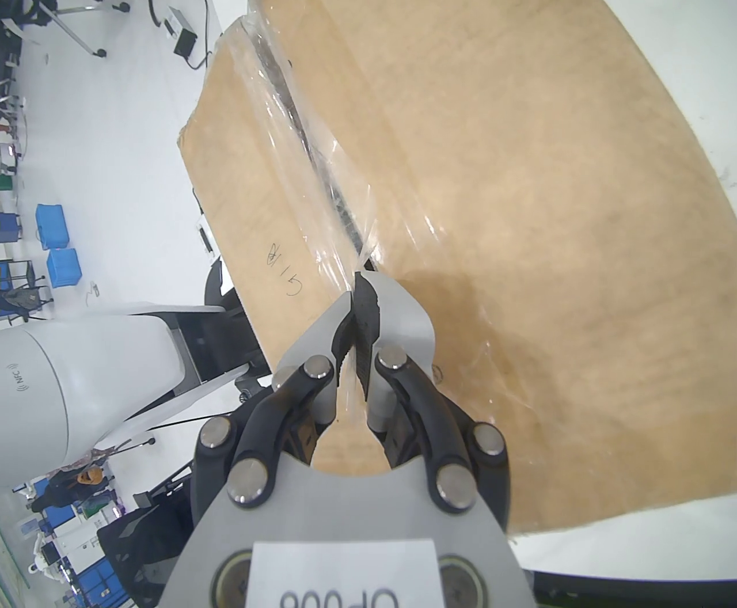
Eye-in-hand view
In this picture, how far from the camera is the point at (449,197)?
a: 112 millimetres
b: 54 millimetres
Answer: a: 112 millimetres
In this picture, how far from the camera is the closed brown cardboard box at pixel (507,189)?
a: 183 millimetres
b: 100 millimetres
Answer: b: 100 millimetres
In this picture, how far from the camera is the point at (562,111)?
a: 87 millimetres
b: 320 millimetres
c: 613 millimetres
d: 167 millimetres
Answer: a: 87 millimetres
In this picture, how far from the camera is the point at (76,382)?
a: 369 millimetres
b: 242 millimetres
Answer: a: 369 millimetres
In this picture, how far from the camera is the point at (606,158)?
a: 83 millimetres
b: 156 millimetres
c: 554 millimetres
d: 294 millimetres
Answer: a: 83 millimetres
